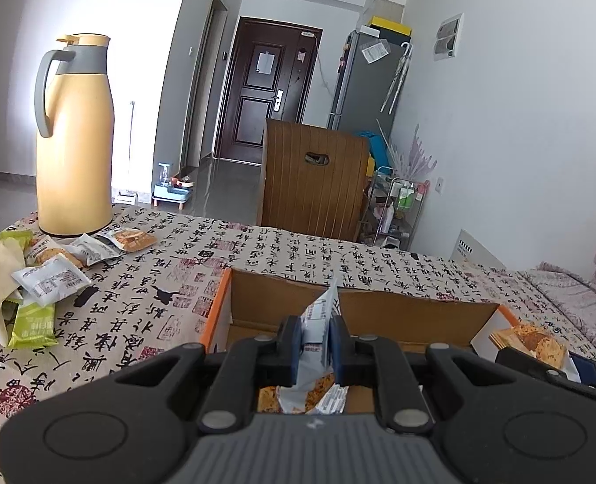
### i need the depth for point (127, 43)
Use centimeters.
Approx. 203.0 cm.

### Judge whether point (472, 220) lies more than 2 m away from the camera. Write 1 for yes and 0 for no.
0

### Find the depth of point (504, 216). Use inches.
Approx. 47.7 in.

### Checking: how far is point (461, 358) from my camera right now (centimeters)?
Approx. 8.2 cm.

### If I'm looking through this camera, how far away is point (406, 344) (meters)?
Approx. 0.362 m.

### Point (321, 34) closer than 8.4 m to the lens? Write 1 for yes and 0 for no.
1

